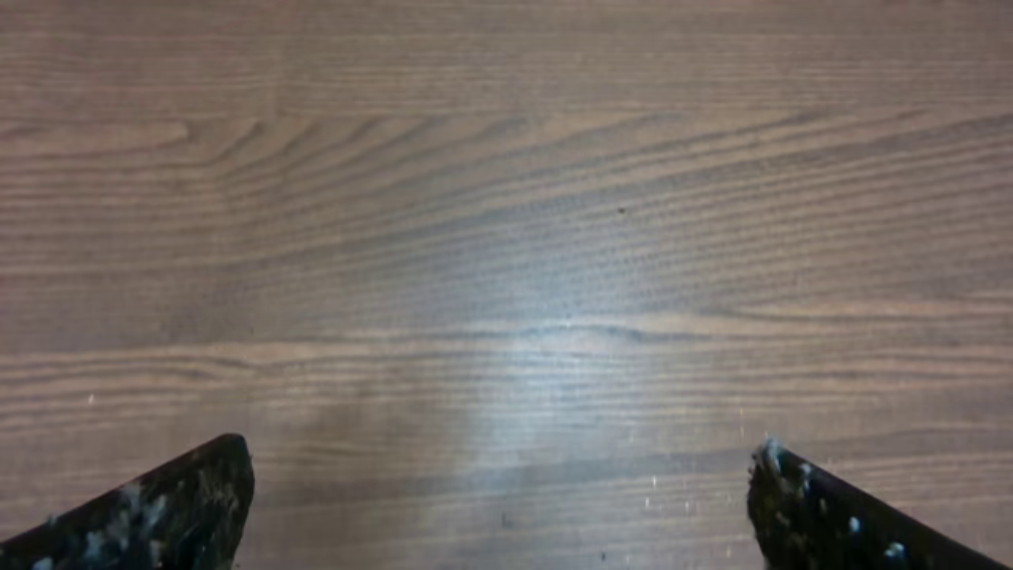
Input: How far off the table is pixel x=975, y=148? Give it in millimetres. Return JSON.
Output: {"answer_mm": 0}
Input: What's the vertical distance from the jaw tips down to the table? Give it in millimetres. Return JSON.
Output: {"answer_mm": 162}
